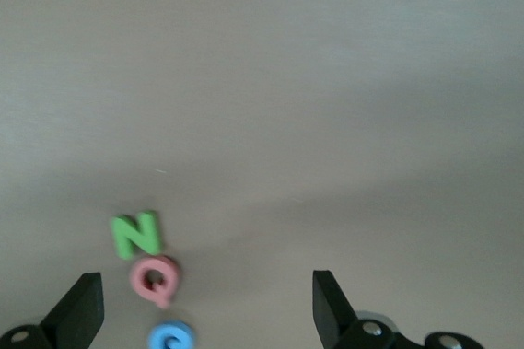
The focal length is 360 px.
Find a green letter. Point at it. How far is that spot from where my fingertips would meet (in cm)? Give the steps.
Where the fingertips would meet: at (207, 278), depth: about 16.4 cm
Green letter: at (128, 234), depth: about 26.0 cm
Ahead = object depth - fingertip depth = 26.0 - 16.4 = 9.6 cm
Right of the fingertips: about -6.4 cm
Down from the fingertips: about 0.3 cm
Straight-line distance = sqrt(ahead^2 + right^2 + down^2) = sqrt(9.6^2 + (-6.4)^2 + 0.3^2) = 11.5 cm
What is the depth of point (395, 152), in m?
0.252
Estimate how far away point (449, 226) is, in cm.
25.8
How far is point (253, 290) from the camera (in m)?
0.268
